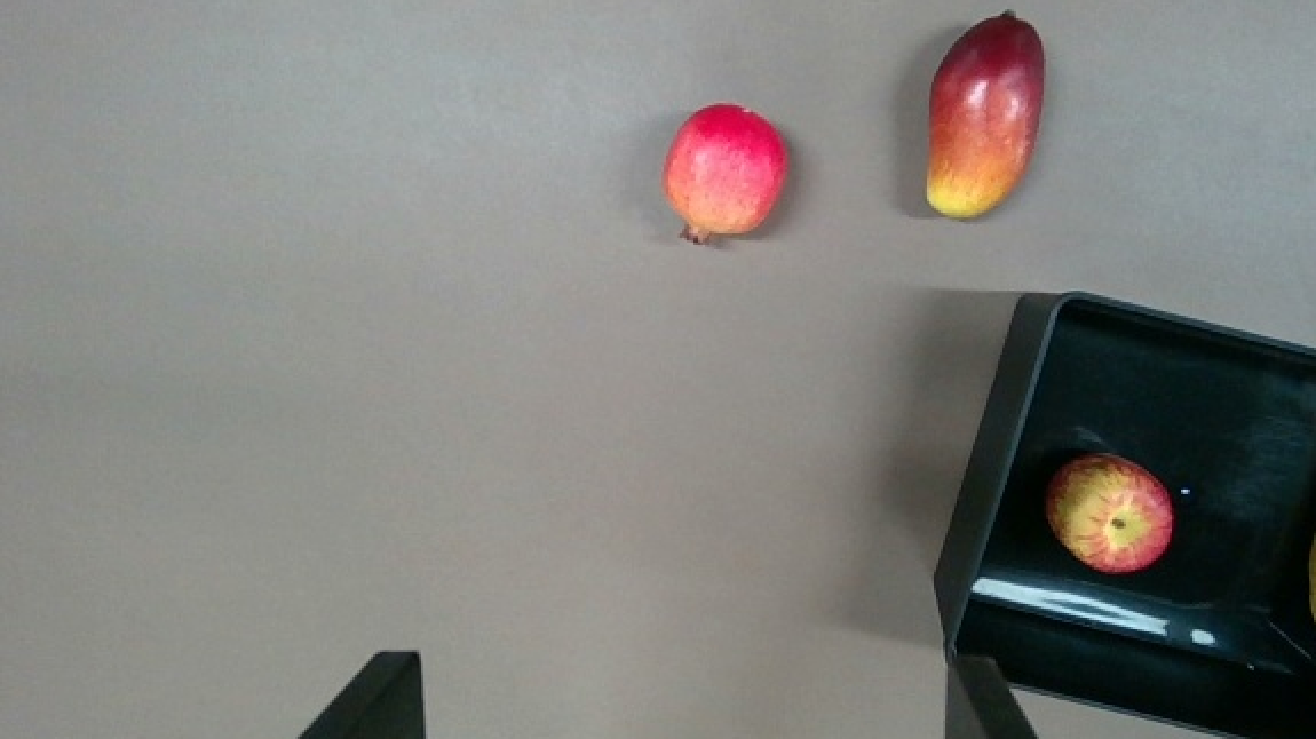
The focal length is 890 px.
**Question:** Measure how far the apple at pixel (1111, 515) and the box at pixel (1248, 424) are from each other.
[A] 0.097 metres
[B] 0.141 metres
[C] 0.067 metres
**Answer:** [B] 0.141 metres

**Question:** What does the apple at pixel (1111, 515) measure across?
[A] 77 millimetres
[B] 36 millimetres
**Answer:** [A] 77 millimetres

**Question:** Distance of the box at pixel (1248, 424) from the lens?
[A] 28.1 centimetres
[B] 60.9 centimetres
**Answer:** [B] 60.9 centimetres

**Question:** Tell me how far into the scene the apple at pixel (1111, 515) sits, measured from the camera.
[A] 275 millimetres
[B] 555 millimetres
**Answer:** [B] 555 millimetres

